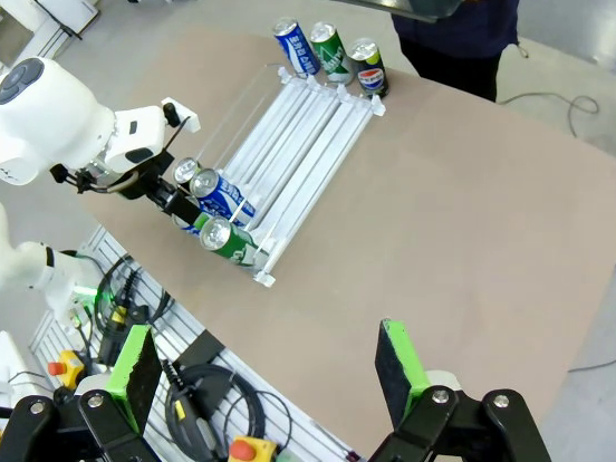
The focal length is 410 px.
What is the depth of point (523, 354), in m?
0.463
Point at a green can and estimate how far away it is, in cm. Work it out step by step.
Pixel: (224, 239)
Edge pixels: (227, 258), (242, 228)
Apparent size = √((242 - 227)² + (258 - 228)²) = 34 px
True size ≈ 5.0 cm
Distance from the camera = focal length × true size / apparent size = 410 × 5.0 / 34 = 60.3 cm
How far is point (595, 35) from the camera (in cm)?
143.2
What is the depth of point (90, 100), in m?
0.423
